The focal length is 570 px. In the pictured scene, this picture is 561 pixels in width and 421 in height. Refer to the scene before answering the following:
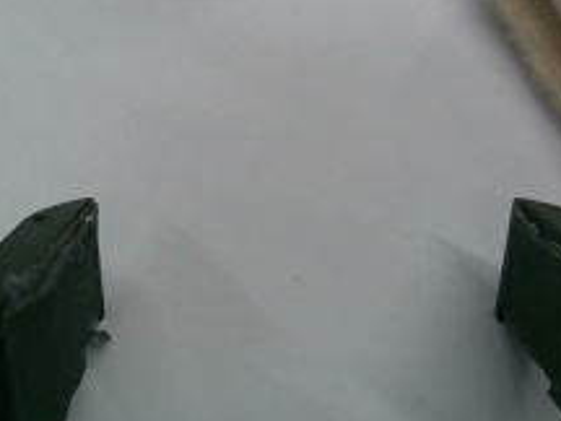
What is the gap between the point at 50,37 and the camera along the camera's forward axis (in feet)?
0.443

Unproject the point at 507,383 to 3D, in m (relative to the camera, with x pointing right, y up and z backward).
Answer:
(0.040, -0.031, -0.102)

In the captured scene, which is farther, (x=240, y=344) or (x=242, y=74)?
(x=242, y=74)

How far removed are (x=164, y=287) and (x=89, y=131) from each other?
0.041 meters

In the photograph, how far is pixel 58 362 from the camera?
7.3cm

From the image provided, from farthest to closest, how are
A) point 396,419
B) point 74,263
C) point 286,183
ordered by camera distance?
point 286,183 → point 396,419 → point 74,263

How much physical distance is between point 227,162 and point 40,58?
0.178ft

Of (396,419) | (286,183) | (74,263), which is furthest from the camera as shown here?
(286,183)

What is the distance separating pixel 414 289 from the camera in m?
0.109

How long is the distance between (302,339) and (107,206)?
48mm

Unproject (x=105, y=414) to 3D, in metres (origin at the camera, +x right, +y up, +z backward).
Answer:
(-0.030, -0.035, -0.096)

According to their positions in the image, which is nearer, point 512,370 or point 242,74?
point 512,370

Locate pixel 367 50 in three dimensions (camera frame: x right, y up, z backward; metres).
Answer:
(0.021, 0.039, -0.137)

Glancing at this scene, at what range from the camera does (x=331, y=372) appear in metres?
0.101

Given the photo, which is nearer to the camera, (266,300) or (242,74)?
(266,300)

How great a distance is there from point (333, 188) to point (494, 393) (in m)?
0.049

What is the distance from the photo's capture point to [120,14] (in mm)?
140

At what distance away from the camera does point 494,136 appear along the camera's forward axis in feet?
0.416

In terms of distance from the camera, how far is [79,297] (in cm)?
8.0

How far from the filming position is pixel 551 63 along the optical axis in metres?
0.129

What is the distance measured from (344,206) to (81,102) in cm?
6.4

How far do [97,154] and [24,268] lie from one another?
2.17 inches

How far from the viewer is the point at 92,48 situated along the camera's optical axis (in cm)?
13.4
